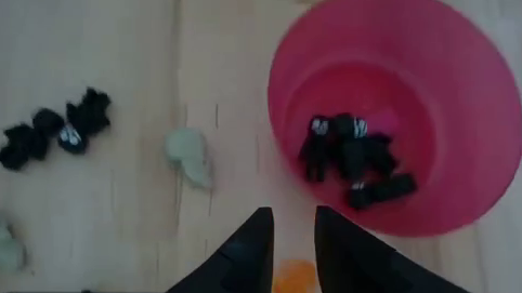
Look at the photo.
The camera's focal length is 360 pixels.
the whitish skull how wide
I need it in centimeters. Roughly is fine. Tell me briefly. 2 centimetres
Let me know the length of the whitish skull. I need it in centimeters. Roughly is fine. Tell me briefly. Somewhere around 3 centimetres.
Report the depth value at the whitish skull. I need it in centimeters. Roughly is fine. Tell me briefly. Depth: 17 centimetres.
